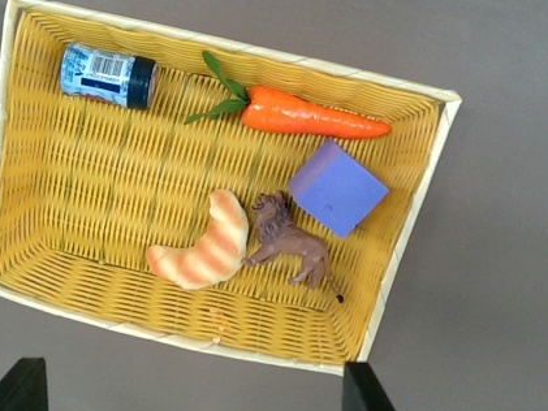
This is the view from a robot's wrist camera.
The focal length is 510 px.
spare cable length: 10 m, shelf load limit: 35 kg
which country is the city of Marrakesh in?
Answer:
Marrakesh is in Morocco.
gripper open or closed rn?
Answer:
open
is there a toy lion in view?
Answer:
Yes, there's a brown toy lion.
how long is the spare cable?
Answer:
10 m
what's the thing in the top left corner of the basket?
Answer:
blue container with a dark lid
Estimate how far from the lens the yellow basket at (76, 202) is.
Answer:
20.1 inches
Tell me the distance between the yellow basket at (76, 202) and point (216, 406).
Answer:
11.5 inches
